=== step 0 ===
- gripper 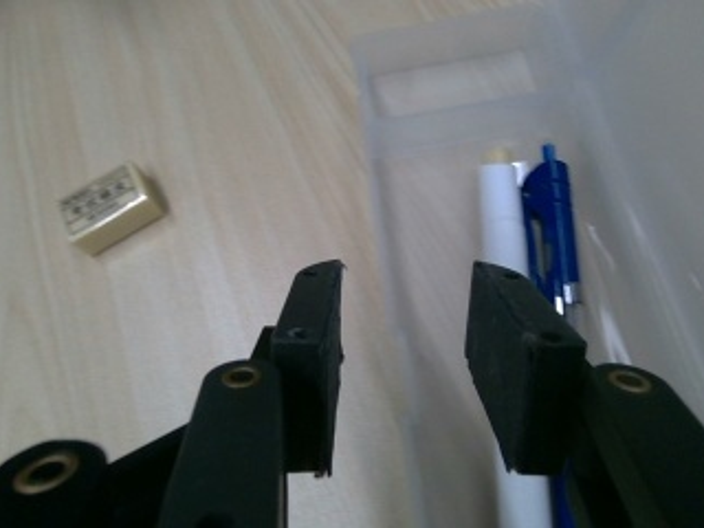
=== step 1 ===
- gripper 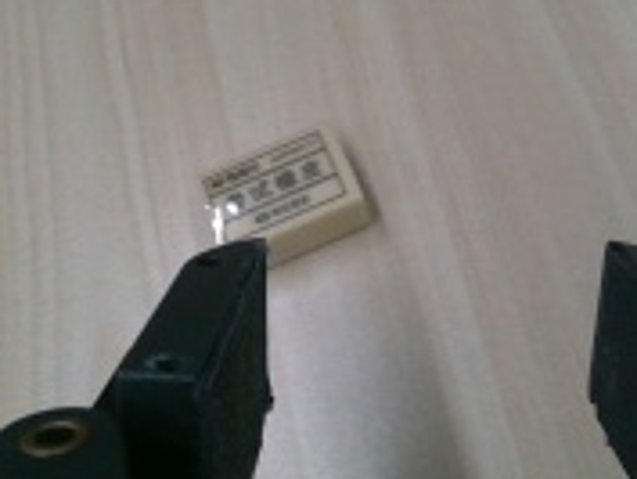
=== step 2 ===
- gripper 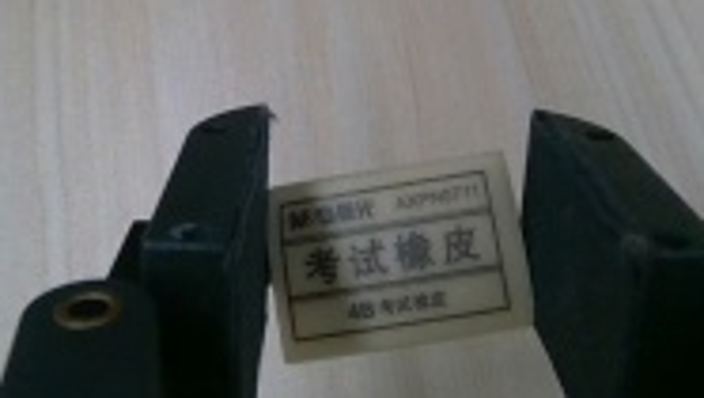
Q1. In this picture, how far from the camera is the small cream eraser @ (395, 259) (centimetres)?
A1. 8.9 centimetres

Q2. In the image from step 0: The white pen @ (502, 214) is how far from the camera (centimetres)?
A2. 15.1 centimetres

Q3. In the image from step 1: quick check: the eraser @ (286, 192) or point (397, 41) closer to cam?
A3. the eraser @ (286, 192)

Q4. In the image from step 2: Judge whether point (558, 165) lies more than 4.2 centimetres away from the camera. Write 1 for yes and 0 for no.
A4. 1

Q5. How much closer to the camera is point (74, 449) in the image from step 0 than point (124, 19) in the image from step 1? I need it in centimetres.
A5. 15.6 centimetres

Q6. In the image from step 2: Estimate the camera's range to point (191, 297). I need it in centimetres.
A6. 7.0 centimetres

